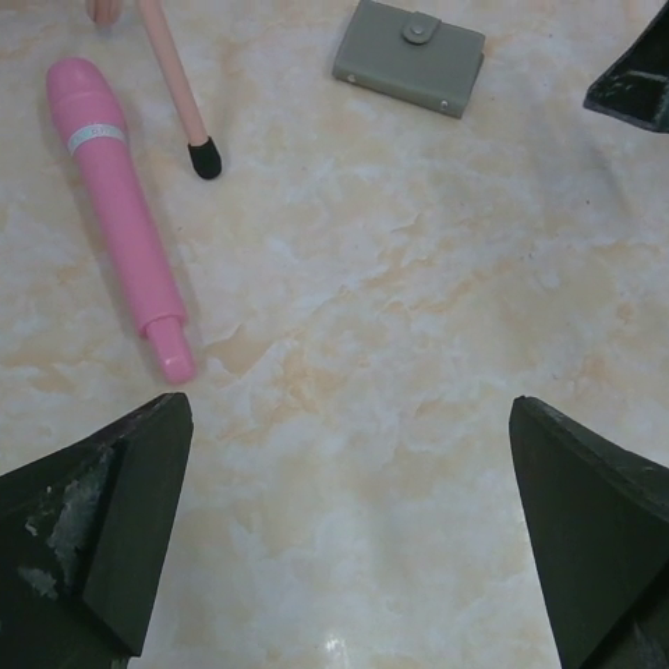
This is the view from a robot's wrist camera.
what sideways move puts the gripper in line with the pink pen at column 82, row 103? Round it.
left by 17 cm
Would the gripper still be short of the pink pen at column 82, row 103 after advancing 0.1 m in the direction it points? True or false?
true
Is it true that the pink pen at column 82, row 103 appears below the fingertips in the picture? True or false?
false
